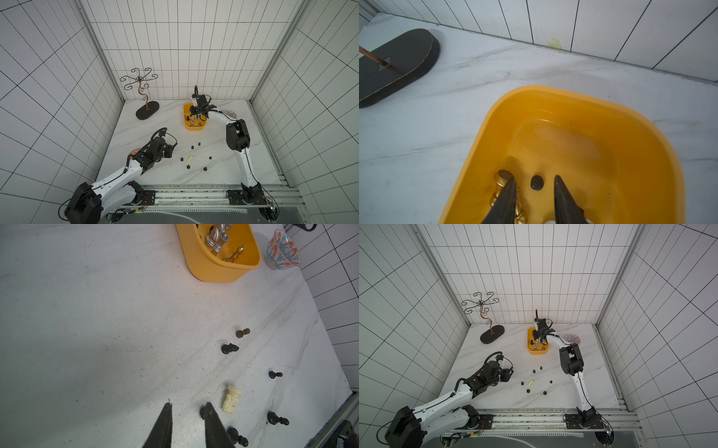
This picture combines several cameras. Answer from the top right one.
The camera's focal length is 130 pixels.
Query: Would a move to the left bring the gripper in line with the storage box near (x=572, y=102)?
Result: No
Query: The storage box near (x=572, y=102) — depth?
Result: About 0.129 m
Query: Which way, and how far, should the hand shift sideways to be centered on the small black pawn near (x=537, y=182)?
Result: 0.003 m to the right
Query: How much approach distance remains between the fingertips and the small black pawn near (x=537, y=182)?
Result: About 0.036 m
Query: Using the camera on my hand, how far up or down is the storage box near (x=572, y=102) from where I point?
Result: 0.038 m up
